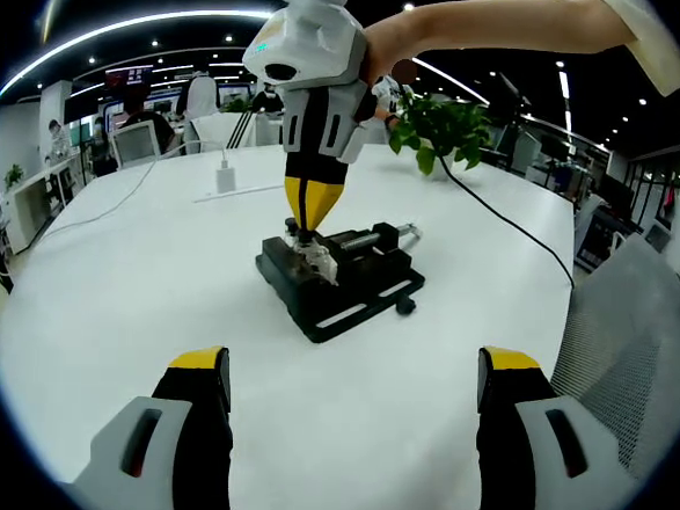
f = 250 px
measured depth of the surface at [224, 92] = 438.3 cm
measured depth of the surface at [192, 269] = 25.0 cm
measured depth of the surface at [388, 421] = 13.7 cm
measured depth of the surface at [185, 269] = 24.9 cm
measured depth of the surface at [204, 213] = 37.6 cm
